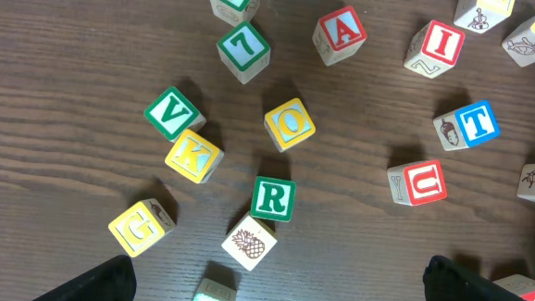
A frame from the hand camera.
Operator: Measuring in pixels up from the bottom edge of the photo, is the pineapple block at (251, 240) at a lesser height than the yellow-edged block at (193, 157)?
Robot: yes
Operator: To drag the red-faced block at (416, 179) toward the centre of the photo, which way should it be pulled, left or right?
Robot: left
Operator: Would it be a mistake to describe the yellow-edged block at (193, 157) as being to the right of the red-faced block at (416, 179) in this photo?
Robot: yes
Operator: Taking horizontal pixel position as a number rising toward the right, does the pineapple block at (251, 240) score higher than the wooden block at (140, 227)?
Robot: yes
Operator: After swapping the wooden block at (140, 227) with the pineapple block at (251, 240), is the wooden block at (140, 227) on the right or left side of the pineapple block at (251, 240), as seen by the camera?
Robot: right
